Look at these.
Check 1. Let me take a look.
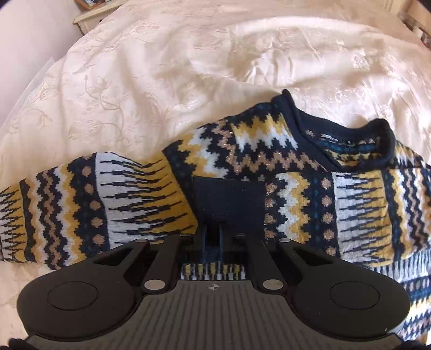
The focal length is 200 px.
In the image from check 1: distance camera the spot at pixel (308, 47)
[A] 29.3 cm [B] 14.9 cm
A
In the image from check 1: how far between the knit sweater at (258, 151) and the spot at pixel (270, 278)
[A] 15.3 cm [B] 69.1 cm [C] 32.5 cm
A
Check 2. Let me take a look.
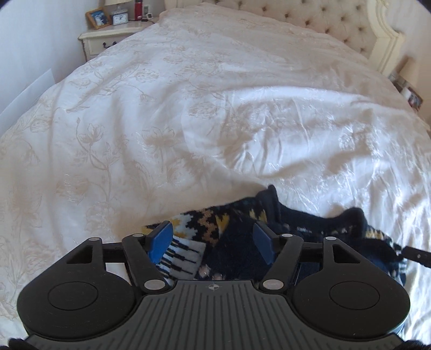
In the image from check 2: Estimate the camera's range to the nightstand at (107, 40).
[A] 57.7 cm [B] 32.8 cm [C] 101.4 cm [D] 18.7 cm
C
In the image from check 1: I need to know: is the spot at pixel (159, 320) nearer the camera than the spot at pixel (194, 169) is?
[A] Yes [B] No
A
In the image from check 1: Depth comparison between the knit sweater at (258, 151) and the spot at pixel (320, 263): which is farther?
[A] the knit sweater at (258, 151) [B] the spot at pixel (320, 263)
A
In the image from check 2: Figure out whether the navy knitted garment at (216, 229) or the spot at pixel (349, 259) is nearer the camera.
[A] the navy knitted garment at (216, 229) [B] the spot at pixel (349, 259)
B
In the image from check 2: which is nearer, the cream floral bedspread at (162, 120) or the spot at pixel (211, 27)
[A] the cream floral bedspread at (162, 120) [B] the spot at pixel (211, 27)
A
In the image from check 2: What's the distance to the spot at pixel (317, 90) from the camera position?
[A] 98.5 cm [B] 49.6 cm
B
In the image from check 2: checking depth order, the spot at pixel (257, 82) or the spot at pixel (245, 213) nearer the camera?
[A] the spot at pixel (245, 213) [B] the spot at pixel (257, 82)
A
